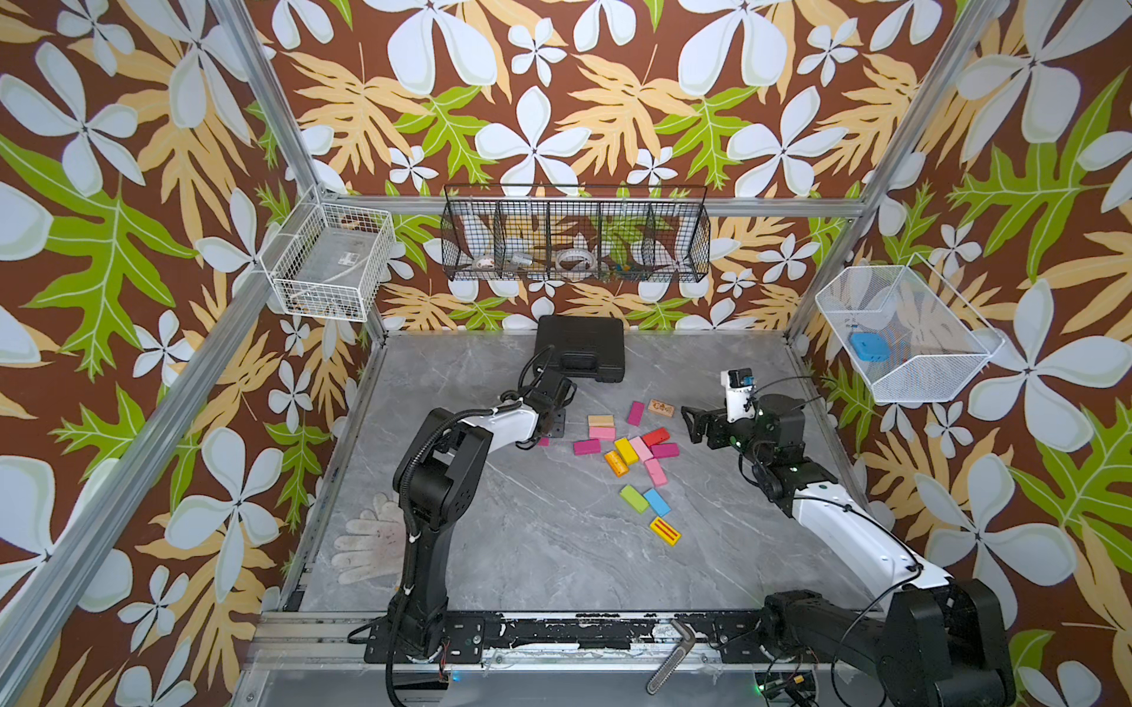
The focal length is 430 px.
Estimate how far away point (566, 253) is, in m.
0.999
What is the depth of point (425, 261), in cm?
108.2
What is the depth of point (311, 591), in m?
0.811
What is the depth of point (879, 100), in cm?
80.8
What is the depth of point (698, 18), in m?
0.705
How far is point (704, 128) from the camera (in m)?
0.838
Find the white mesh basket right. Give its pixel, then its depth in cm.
(911, 340), 82.9 cm
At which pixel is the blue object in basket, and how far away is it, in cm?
(869, 347), 83.6 cm
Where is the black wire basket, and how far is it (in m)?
(499, 233), 0.988 m
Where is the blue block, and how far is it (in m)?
(659, 504), 0.914 m
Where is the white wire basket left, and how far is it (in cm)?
(326, 260), 85.7 cm
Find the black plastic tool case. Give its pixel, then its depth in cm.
(566, 347), 113.9 cm
